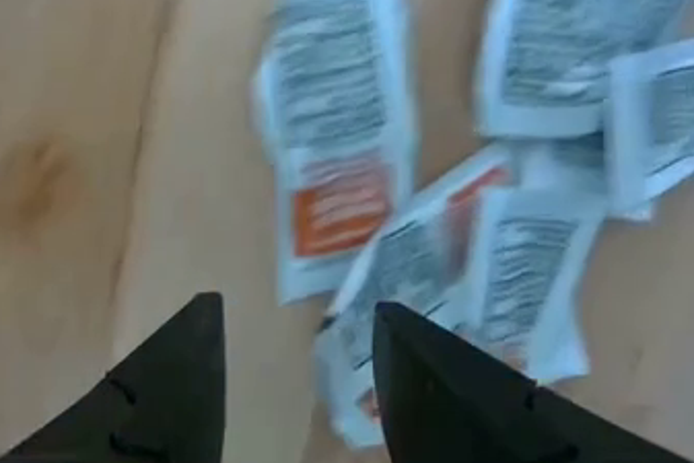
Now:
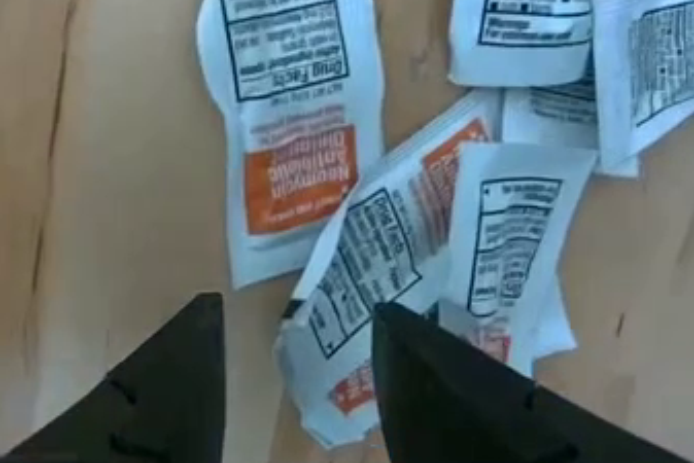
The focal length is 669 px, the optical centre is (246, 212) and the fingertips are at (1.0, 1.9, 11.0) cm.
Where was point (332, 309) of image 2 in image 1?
[361, 326]
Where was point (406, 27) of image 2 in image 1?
[435, 86]
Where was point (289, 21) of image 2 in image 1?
[334, 79]
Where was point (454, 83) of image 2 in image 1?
[478, 134]
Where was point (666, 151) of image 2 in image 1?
[679, 198]
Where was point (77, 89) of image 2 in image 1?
[155, 133]
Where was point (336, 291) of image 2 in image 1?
[365, 310]
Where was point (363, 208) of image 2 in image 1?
[394, 239]
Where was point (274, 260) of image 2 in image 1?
[313, 280]
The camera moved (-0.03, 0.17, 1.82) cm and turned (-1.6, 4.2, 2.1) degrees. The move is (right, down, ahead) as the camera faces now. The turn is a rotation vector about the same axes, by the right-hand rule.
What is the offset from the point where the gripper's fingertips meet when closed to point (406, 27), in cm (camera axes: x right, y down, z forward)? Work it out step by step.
Match in image 1: (435, 86)
Lens distortion: small
With the camera's turn undone = (435, 86) rotated by (1.6, -4.2, -2.1) degrees = (379, 63)
Disparity in y = 63 - 27 = 36 px
Pixels from centre = 63 - 212 = -149 px
Depth = (focal length * move down - pixels from centre * move ahead) / disparity = (669 * 0.17 - (-149) * 1.82) / 36 = (113.73 - (-271.18)) / 36 = 384.91 / 36 = 10.7 cm
Right of the camera = (x - centre x) * depth / focal length = (406 - 246) * 10.7 / 669 = 2.6 cm
Down from the camera = (y - centre y) * depth / focal length = (27 - 212) * 10.7 / 669 = -3.0 cm
From the fingertips = (right, down, depth) - fingertips = (2.6, -3.0, 10.7) - (1.0, 1.9, 11.0) = (1.6, -4.9, -0.3) cm
Between the fingers? no
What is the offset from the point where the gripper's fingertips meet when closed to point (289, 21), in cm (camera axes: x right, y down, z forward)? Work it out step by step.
Match in image 1: (334, 79)
Lens distortion: small
With the camera's turn undone = (334, 79) rotated by (1.6, -4.2, -2.1) degrees = (280, 58)
Disparity in y = 58 - 21 = 37 px
Pixels from centre = 58 - 212 = -154 px
Depth = (focal length * move down - pixels from centre * move ahead) / disparity = (669 * 0.17 - (-154) * 1.82) / 37 = (113.73 - (-280.28)) / 37 = 394.01 / 37 = 10.6 cm
Right of the camera = (x - centre x) * depth / focal length = (289 - 246) * 10.6 / 669 = 0.7 cm
Down from the camera = (y - centre y) * depth / focal length = (21 - 212) * 10.6 / 669 = -3.0 cm
From the fingertips = (right, down, depth) - fingertips = (0.7, -3.0, 10.6) - (1.0, 1.9, 11.0) = (-0.3, -4.9, -0.4) cm
Between the fingers? no
